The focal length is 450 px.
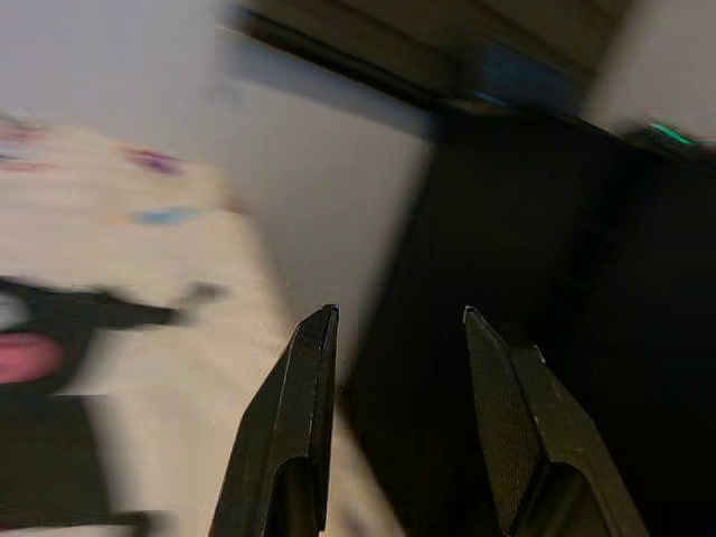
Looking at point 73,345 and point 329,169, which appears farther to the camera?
point 329,169

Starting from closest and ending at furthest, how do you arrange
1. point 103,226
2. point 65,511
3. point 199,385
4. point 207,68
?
point 65,511, point 199,385, point 103,226, point 207,68

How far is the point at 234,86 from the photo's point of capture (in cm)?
83.2

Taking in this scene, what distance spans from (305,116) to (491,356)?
860 mm

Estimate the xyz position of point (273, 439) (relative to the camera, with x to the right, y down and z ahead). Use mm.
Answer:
(-13, 26, 68)

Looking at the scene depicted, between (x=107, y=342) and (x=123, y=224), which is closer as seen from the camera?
(x=107, y=342)

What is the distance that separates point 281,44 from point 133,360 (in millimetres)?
734

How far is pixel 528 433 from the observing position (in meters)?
0.072

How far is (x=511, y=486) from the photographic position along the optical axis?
0.077 meters

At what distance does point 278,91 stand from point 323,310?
84.0 cm

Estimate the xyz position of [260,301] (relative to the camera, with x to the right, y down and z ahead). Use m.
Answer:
(-0.070, 0.027, 0.325)

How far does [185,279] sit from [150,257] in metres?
0.048

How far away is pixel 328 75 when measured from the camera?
0.878 meters

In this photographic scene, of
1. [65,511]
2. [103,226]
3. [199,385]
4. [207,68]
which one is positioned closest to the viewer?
[65,511]

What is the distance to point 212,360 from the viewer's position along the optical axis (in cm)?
25.4

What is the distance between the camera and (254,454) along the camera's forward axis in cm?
6.7

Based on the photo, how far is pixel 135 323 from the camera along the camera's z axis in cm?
27.0

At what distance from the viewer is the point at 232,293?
0.328m

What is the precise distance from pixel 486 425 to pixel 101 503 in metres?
0.157

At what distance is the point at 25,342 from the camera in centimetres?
22.8

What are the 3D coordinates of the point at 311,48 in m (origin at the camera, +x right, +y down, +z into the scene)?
(-0.084, -0.394, 0.830)

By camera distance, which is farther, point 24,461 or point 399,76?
point 399,76

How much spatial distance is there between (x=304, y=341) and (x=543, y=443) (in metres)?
0.044
